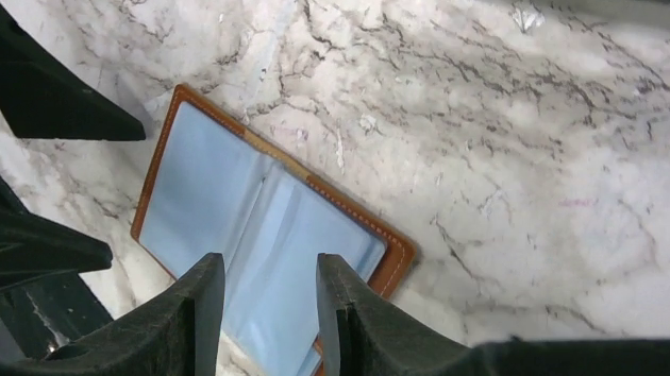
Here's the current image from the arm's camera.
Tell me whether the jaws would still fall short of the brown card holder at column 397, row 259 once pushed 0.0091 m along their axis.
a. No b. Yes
b
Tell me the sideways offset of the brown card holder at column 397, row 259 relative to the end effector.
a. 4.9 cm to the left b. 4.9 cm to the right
b
